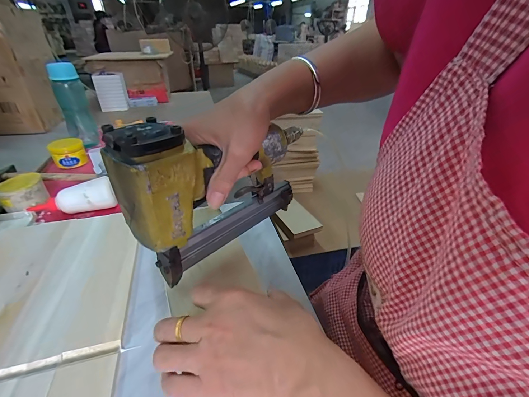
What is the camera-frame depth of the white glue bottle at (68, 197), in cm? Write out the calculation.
Edges: (29, 210), (110, 183)
True span across the view ~ 17.2 cm
Apparent span = sqrt((110 - 29)**2 + (210 - 183)**2) = 85 px
Focal length ~ 270 px
Depth = focal length * true span / apparent span = 270 * 17.2 / 85 = 54.6 cm
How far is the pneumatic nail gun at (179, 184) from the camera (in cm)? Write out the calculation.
Edges: (101, 133), (303, 133)
True span across the view ~ 21.7 cm
Apparent span = 303 - 101 = 202 px
Depth = focal length * true span / apparent span = 270 * 21.7 / 202 = 29.0 cm
